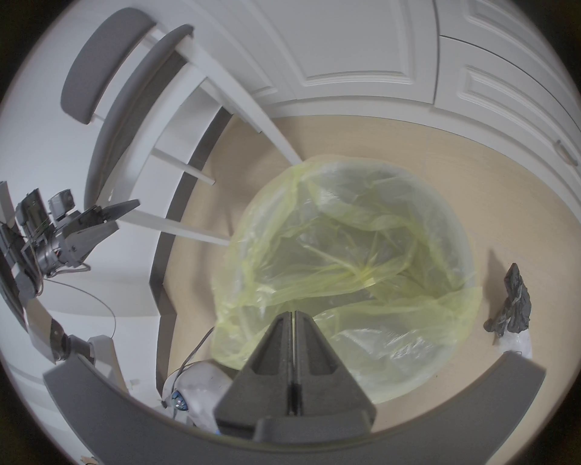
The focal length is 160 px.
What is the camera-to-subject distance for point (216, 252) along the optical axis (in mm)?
580

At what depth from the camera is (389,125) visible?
34.7cm

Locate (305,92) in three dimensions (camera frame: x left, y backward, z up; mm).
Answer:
(-48, -381, 430)

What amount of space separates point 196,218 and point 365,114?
2.695ft

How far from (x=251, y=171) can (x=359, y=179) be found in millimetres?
534

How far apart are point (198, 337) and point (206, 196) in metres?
0.65

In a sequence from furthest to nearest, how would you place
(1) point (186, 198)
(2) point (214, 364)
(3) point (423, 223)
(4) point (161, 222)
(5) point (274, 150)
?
(1) point (186, 198) → (5) point (274, 150) → (4) point (161, 222) → (2) point (214, 364) → (3) point (423, 223)

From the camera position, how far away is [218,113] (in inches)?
28.30

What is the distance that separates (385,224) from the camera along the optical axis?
0.460 ft

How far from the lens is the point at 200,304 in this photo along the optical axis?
0.57 metres

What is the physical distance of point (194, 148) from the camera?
0.72 meters

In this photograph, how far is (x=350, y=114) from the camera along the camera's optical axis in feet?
1.34

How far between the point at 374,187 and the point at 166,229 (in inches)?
17.21

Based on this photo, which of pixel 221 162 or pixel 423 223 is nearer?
pixel 423 223

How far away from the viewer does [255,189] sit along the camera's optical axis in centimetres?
54.1

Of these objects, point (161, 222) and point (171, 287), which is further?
point (171, 287)

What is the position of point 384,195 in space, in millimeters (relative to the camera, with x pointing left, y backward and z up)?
(-83, -124, 33)

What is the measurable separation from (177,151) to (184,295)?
73.7 centimetres

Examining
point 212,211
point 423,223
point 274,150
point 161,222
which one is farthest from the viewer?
point 212,211

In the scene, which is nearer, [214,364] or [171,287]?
[214,364]

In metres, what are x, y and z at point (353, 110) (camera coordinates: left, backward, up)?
(-0.194, -0.385, 0.376)

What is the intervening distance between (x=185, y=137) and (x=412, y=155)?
3.217ft

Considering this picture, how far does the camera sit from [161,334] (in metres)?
0.60
